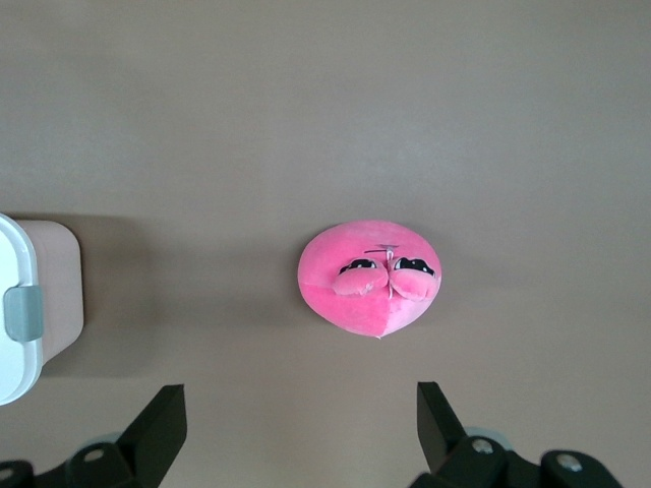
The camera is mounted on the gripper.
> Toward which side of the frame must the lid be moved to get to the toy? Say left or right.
Right.
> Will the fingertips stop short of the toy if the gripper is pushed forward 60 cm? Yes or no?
No.
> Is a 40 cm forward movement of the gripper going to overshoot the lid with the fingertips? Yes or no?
Yes.
